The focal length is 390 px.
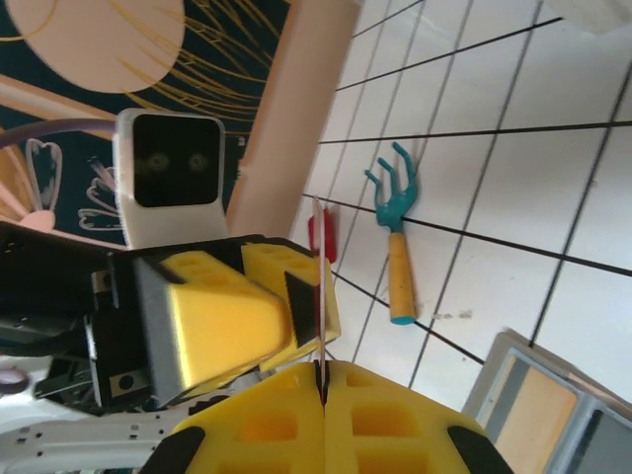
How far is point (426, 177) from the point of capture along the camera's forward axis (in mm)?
441

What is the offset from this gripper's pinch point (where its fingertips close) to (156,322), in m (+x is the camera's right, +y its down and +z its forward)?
(-0.059, -0.005, 0.047)

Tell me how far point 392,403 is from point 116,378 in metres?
0.14

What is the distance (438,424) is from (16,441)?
1.590 ft

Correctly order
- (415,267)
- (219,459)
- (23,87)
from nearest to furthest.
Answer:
(219,459) → (415,267) → (23,87)

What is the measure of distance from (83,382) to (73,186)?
19.66 inches

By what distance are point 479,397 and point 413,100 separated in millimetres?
359

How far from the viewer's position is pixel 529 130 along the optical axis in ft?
1.10

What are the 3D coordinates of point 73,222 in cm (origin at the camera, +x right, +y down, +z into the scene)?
(-41.1, -3.1, 65.7)

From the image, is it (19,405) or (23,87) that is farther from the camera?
(23,87)

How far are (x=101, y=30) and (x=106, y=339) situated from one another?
25.87 inches

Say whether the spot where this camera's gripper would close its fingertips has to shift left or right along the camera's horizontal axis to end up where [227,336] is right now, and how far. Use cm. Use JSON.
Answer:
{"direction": "left", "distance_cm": 3.0}

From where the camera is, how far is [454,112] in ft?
1.39

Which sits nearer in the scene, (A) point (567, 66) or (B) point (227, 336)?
(B) point (227, 336)

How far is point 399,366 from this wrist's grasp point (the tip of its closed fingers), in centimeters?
33.7

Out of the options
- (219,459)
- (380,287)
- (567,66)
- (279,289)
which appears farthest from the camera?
(380,287)

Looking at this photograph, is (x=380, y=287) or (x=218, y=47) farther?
(x=218, y=47)

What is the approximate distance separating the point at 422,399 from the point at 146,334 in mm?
122

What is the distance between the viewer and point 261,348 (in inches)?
4.75

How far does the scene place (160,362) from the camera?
0.14 meters

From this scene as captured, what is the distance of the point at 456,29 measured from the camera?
45.5cm

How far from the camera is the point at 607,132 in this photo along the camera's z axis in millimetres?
277

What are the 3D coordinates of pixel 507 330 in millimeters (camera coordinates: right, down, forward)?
(153, 71, 309)

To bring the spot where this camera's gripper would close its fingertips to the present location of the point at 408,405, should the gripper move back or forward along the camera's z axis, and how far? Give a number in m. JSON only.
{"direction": "back", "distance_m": 0.024}

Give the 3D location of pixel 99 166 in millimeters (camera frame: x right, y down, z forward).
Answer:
(-368, -127, 659)

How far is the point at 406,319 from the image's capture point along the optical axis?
39.3cm

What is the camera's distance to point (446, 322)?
0.36m
